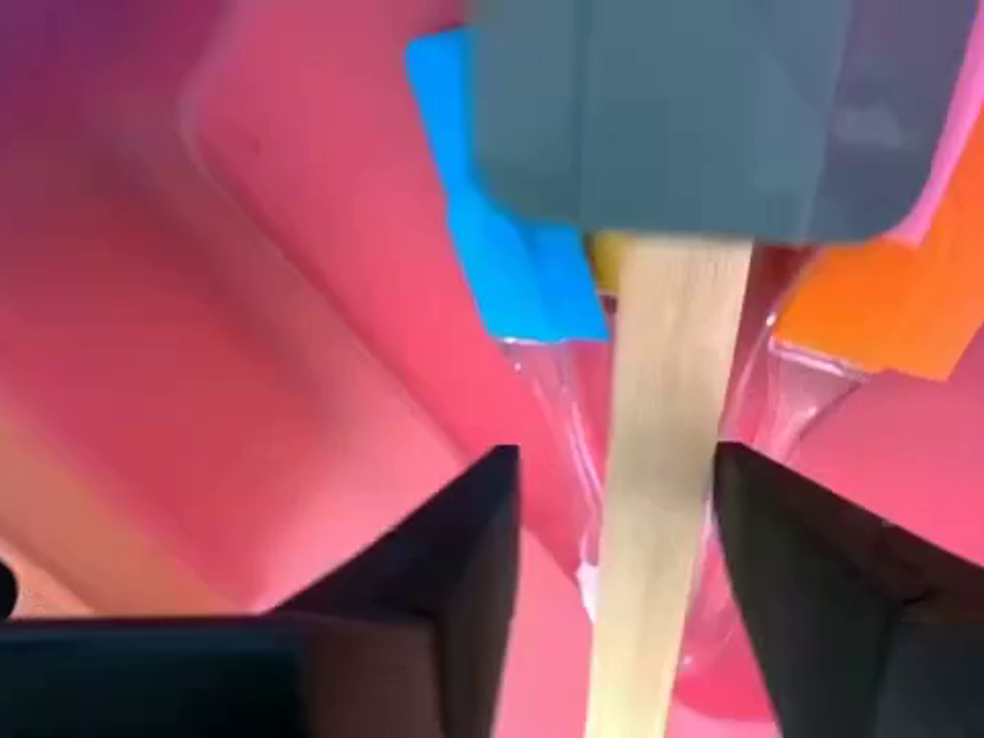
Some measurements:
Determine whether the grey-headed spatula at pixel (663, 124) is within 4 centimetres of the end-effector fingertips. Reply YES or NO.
NO.

